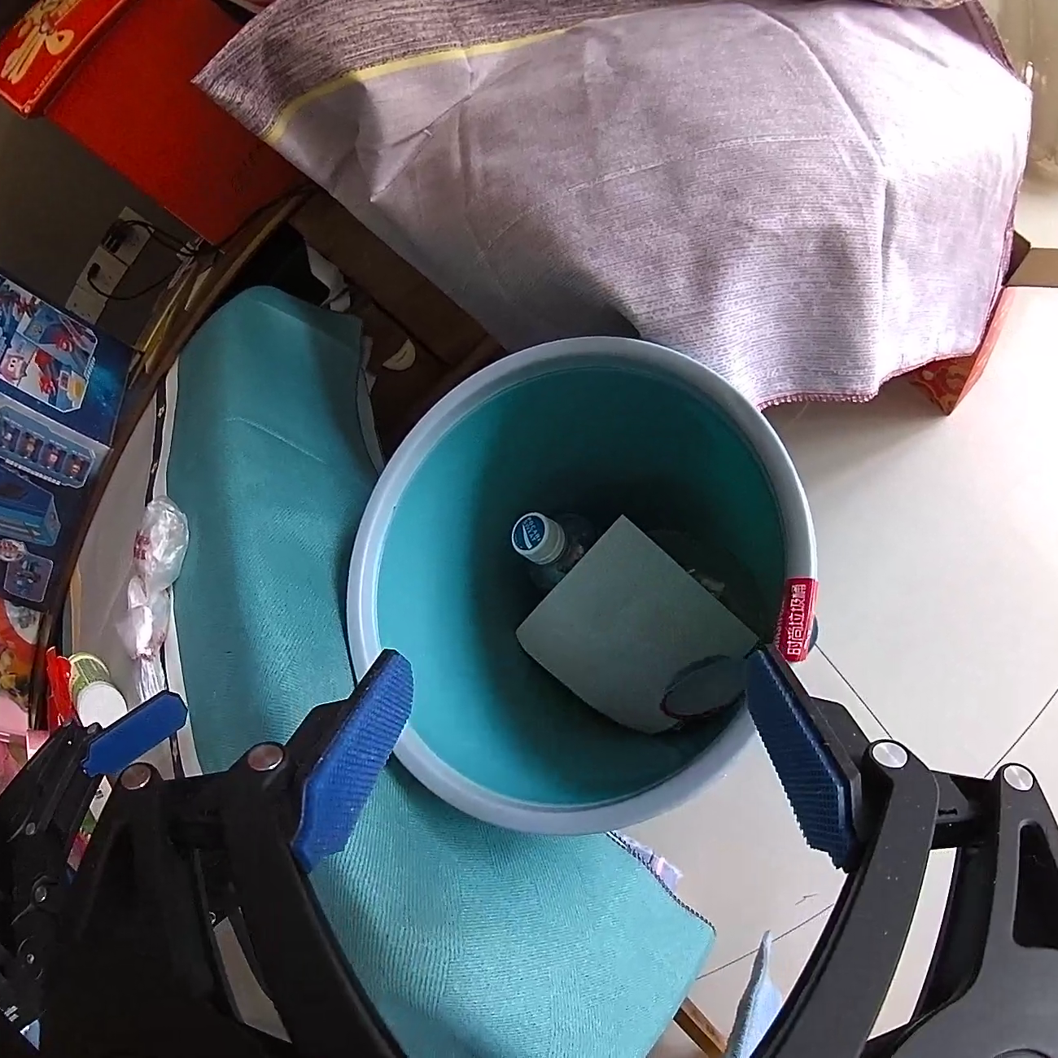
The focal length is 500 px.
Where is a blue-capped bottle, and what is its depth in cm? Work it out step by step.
Pixel: (557, 541)
Edges: (522, 516), (574, 564)
Span in the image = √((574 - 522)² + (564 - 516)²) = 71 px
True span ≈ 4.9 cm
Distance = focal length × true span / span in the image = 500 × 4.9 / 71 = 34.5 cm
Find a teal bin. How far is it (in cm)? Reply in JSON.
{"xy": [597, 427], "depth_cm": 28.8}
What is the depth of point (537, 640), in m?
0.36
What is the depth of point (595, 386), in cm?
25.4
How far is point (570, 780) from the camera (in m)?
0.23
